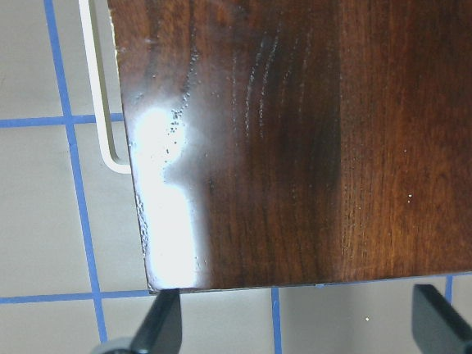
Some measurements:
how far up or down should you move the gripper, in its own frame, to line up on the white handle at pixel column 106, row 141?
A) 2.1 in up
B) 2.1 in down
A
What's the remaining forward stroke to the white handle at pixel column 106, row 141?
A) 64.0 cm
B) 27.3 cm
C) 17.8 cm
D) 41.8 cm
C
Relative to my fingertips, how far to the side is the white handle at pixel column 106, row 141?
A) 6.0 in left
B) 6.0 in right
A
